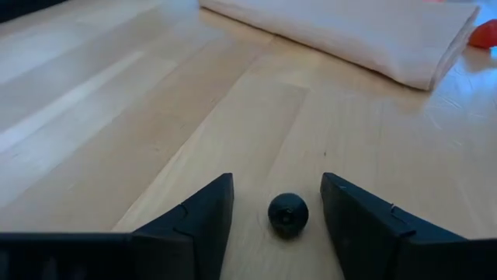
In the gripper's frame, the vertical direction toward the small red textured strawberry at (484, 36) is up.
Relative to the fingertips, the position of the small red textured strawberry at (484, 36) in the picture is higher.
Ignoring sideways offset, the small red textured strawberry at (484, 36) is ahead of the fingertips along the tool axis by 5in.
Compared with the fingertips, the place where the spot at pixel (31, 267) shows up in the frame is lower.
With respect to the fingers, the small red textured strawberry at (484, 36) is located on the right.
